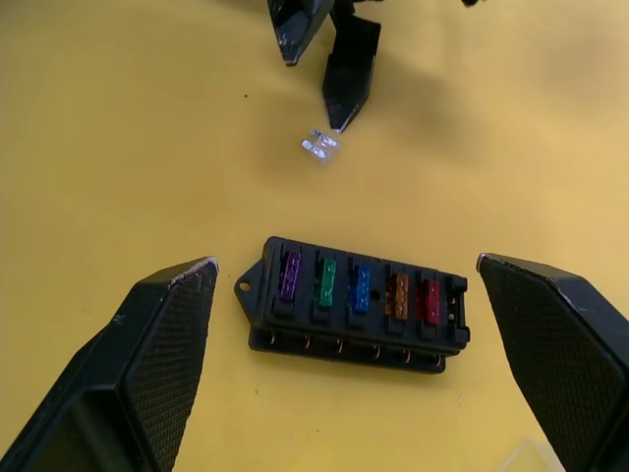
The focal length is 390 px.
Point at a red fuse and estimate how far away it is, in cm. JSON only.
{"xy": [430, 285], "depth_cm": 18.4}
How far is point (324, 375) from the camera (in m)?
0.18
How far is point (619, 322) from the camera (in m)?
0.07
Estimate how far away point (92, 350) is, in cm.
6.1
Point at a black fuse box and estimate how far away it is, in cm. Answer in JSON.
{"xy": [313, 300], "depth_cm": 16.8}
